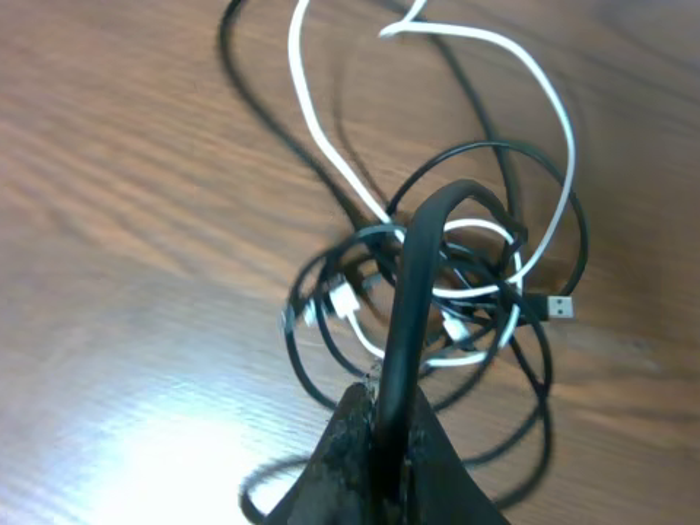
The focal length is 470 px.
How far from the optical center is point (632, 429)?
0.902 feet

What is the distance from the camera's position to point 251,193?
0.30m

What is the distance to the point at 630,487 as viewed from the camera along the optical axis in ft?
0.89

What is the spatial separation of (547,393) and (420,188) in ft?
0.48

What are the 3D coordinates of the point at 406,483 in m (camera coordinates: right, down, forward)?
(0.007, 0.029, 0.061)

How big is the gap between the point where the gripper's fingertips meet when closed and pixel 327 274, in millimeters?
203

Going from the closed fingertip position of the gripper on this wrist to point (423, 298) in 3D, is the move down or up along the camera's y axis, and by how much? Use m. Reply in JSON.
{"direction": "up", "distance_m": 0.028}

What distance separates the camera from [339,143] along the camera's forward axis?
1.003 feet

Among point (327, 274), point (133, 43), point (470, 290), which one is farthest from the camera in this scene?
point (133, 43)

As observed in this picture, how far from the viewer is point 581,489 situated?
27.3 cm

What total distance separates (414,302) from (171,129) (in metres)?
0.28

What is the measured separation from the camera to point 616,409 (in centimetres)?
27.7

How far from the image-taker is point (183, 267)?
11.86 inches

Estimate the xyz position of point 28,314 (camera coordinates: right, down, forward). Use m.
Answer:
(-0.199, 0.032, 0.303)

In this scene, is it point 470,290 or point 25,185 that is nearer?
point 470,290

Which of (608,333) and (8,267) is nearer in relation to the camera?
(608,333)

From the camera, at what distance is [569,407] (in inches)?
10.97

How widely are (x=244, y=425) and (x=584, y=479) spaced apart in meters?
0.21

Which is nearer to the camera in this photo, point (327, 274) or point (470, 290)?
point (470, 290)

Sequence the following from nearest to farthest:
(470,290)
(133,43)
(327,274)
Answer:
(470,290) < (327,274) < (133,43)

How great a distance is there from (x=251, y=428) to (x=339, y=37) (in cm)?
25.6

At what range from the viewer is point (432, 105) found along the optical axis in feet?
1.00

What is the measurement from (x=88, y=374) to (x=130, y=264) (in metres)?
0.07

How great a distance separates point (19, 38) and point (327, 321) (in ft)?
0.92

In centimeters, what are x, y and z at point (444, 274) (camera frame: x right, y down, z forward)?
(5.8, 0.8, 28.7)

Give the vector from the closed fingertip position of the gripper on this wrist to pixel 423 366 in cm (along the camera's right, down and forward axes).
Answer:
(3.9, 2.8, 18.8)

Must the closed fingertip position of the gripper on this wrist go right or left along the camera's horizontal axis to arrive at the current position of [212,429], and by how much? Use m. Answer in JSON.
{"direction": "left", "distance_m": 0.087}
